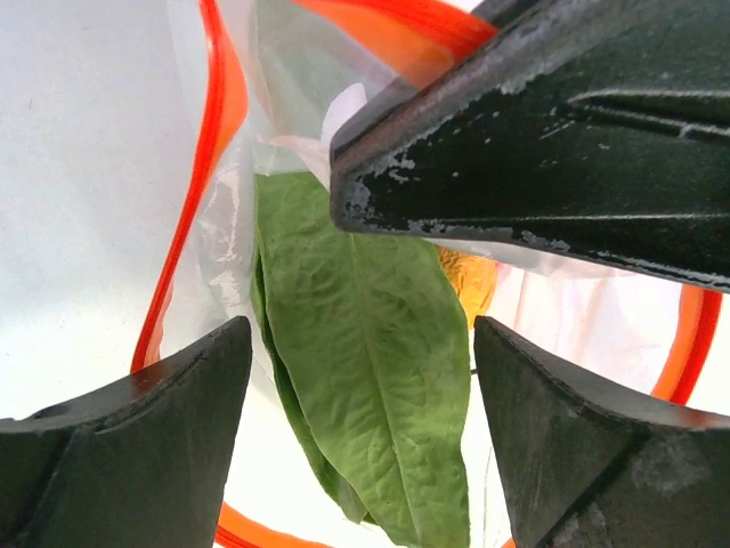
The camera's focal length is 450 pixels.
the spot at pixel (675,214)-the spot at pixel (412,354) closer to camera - The spot at pixel (675,214).
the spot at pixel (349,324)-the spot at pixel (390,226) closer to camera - The spot at pixel (390,226).
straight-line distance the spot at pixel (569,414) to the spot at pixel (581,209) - 39 mm.
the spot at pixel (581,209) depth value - 65 mm.
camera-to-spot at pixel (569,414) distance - 80 mm.
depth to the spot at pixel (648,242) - 67 mm.
